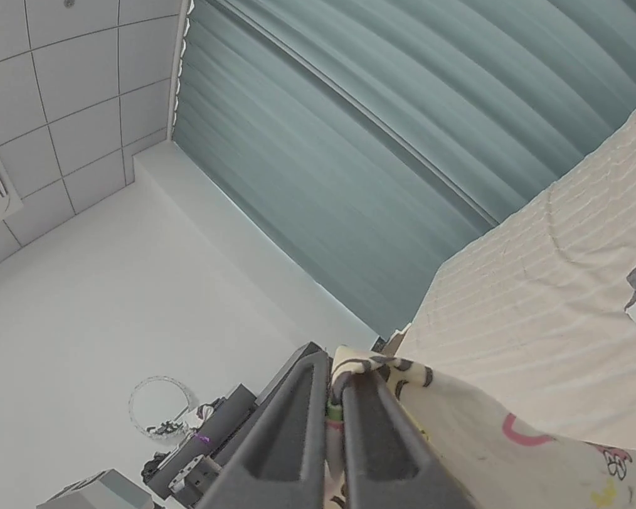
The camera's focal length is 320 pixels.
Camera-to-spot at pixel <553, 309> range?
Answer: around 69.8 centimetres
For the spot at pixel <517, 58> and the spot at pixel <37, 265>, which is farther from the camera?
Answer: the spot at pixel <37, 265>
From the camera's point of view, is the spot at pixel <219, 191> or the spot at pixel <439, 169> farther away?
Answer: the spot at pixel <219, 191>
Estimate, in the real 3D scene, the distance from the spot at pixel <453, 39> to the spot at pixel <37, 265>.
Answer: around 358.2 centimetres
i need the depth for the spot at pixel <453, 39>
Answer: around 117.6 centimetres
